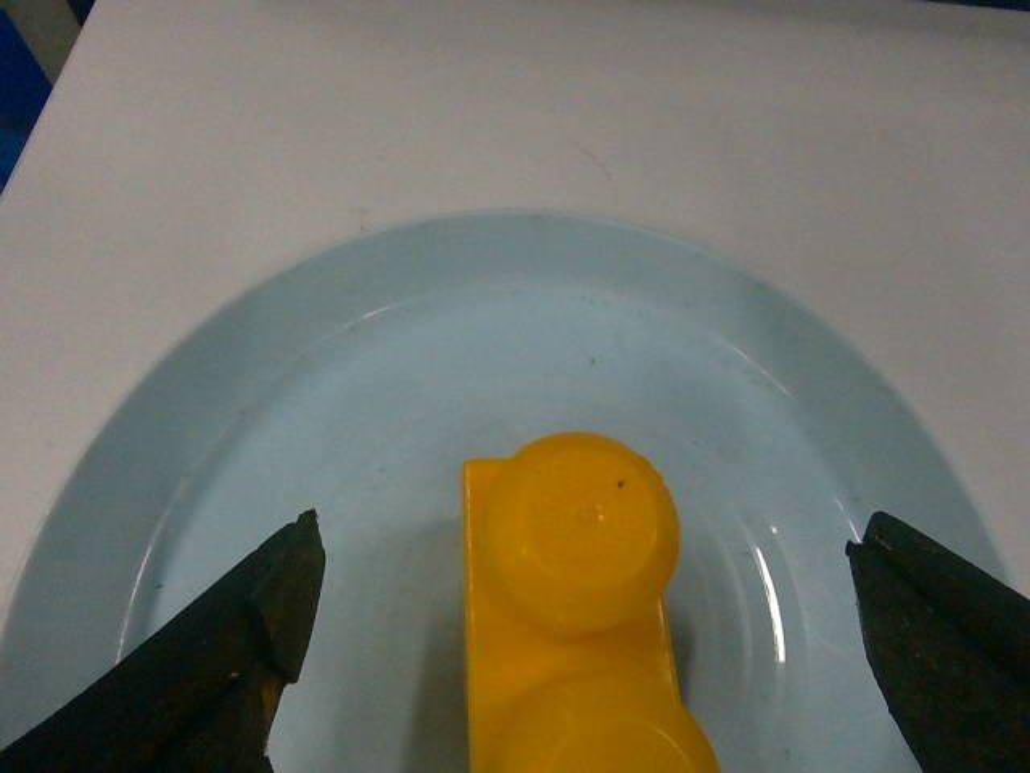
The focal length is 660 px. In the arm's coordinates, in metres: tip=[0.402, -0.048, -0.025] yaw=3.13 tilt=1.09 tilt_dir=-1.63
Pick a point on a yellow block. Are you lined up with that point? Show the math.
Yellow block: pixel (572, 643)
Spot straight below the gripper: (583, 550)
Offset right in the image ≈ -0.004 m
Offset up in the image ≈ -0.014 m
Image right, in the arm's axes = (cos(yaw), sin(yaw)) = (cos(3.13), sin(3.13)) = (-1.000, 0.012)
Image up, in the arm's axes = (-sin(yaw), cos(yaw)) = (-0.012, -1.000)
Move = offset right * image right + offset up * image up = -0.004 * (-1.000, 0.012) + (-0.014) * (-0.012, -1.000) = (0.004, 0.014) m
New position = tip + move = (0.402, -0.048) + (0.004, 0.014) = (0.406, -0.034) m
Length of the move = sqrt(0.004^2 + 0.014^2) = 0.015 m
Lined up (within 0.02 m)? 0.015 < 0.02, so yes
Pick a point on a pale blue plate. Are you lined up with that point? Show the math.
Pale blue plate: pixel (483, 321)
Spot straight below the gripper: (583, 550)
Offset right in the image ≈ -0.016 m
Offset up in the image ≈ 0.068 m
Image right, in the arm's axes = (cos(yaw), sin(yaw)) = (cos(3.13), sin(3.13)) = (-1.000, 0.012)
Image up, in the arm's axes = (-sin(yaw), cos(yaw)) = (-0.012, -1.000)
Move = offset right * image right + offset up * image up = -0.016 * (-1.000, 0.012) + 0.068 * (-0.012, -1.000) = (0.015, -0.068) m
New position = tip + move = (0.402, -0.048) + (0.015, -0.068) = (0.417, -0.116) m
Length of the move = sqrt(0.015^2 + (-0.068)^2) = 0.070 m
Lined up (within 0.02 m)? 0.070 >= 0.02, so no
